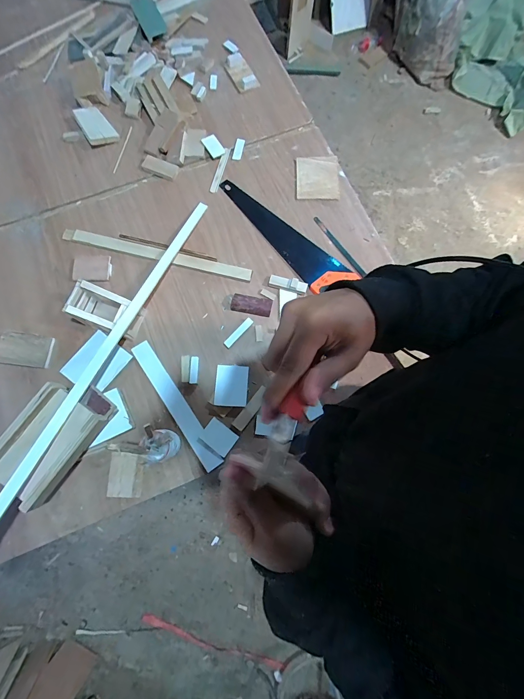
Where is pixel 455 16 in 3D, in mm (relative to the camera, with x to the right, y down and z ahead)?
(1089, -1869, 1723)

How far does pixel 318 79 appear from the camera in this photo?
1.978 m

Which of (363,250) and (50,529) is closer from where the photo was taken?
(50,529)

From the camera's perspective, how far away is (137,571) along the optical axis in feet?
4.234

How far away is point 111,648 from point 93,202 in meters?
1.629

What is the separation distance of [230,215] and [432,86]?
1.932 metres

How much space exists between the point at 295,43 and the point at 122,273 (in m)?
2.209

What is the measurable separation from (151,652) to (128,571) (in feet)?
1.007

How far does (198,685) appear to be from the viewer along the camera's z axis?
3.961 feet

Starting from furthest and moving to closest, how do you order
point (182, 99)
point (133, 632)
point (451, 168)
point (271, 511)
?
point (451, 168)
point (133, 632)
point (182, 99)
point (271, 511)

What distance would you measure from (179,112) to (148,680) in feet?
6.594

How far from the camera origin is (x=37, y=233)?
2.691 ft

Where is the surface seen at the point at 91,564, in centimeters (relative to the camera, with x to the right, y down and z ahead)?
(-71.1, 89.6, 128.2)

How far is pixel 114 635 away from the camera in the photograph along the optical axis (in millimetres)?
1223

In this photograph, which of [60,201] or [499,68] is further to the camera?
[499,68]

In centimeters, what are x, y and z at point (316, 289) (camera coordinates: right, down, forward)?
(13.7, -14.9, 76.3)

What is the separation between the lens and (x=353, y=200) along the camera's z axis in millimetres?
835

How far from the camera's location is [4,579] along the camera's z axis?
1.249 metres

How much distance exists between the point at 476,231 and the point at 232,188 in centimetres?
150.6

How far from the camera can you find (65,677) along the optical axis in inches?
45.31

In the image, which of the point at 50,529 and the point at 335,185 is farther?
the point at 335,185

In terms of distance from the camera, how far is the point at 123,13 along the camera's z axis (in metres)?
1.012

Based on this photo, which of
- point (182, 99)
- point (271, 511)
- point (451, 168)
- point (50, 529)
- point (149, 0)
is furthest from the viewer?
point (451, 168)
